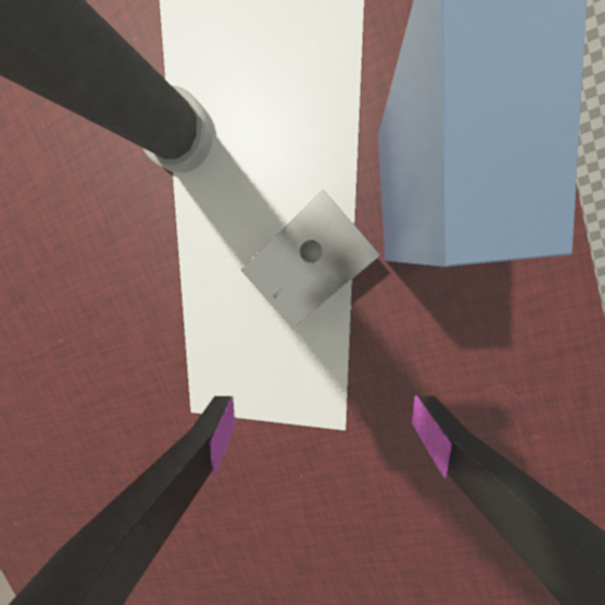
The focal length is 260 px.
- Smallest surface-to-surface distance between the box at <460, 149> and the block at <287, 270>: 0.010 metres
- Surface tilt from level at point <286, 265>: 0 deg
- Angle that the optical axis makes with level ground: 76 deg
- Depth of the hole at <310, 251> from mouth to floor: 0.038 metres
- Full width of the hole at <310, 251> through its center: 0.025 metres
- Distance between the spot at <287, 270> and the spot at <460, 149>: 0.198 metres
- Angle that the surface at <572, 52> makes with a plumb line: 90 deg
